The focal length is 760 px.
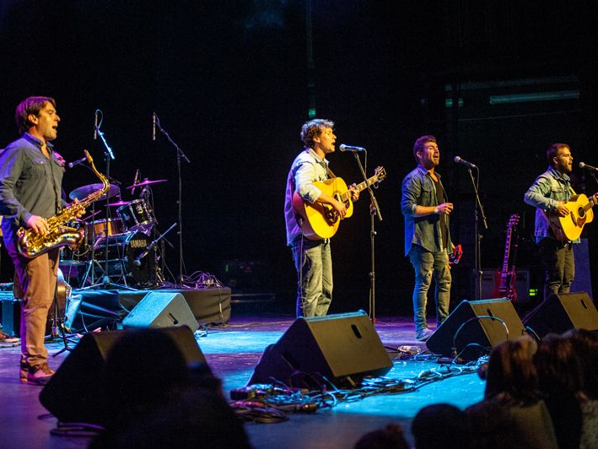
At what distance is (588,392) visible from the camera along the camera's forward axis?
293cm

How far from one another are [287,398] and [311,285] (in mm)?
1888

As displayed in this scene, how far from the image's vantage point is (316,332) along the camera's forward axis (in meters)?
4.70

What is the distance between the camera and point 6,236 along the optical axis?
5245 mm

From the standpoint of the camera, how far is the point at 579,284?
10498mm

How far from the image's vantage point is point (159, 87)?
487 inches

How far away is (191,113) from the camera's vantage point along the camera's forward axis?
490 inches

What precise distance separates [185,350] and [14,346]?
436 centimetres

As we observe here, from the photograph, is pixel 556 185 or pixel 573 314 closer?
pixel 573 314

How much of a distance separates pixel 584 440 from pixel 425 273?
485cm

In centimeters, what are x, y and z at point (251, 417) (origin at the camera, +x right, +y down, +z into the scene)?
(-25, 104, 408)

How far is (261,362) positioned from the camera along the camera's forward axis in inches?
196

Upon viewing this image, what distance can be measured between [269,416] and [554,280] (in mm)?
5274

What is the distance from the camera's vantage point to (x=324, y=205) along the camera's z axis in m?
6.63

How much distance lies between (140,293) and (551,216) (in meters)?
4.77

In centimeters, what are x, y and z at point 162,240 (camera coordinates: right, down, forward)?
(-194, 22, 1078)

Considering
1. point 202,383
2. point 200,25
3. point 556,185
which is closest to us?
point 202,383

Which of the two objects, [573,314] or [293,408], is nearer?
[293,408]

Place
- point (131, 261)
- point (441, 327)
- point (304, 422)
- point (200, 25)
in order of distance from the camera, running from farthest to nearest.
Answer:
point (200, 25) → point (131, 261) → point (441, 327) → point (304, 422)

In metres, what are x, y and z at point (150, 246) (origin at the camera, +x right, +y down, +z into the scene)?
(-2.03, 0.31, 10.37)

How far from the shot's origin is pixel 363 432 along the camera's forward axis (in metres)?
3.79

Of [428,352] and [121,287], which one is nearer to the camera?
[428,352]

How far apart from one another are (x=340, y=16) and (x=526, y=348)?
9957 millimetres
